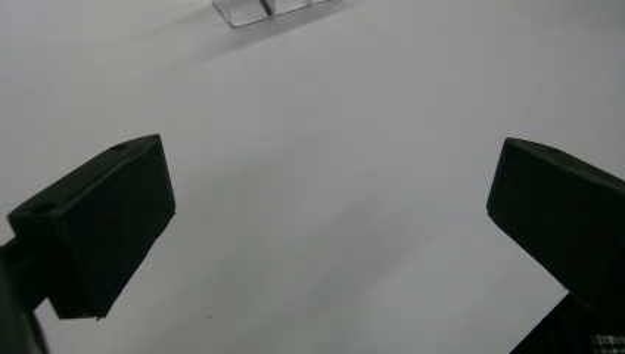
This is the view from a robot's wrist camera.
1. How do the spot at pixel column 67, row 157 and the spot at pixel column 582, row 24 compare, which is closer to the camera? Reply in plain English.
Of the spot at pixel column 67, row 157 and the spot at pixel column 582, row 24, the lower depth value goes to the spot at pixel column 67, row 157.
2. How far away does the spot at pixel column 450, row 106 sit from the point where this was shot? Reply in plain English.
The spot at pixel column 450, row 106 appears at a camera distance of 25 cm.
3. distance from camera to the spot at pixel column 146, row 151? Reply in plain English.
From the look of it, the spot at pixel column 146, row 151 is 8 cm from the camera.
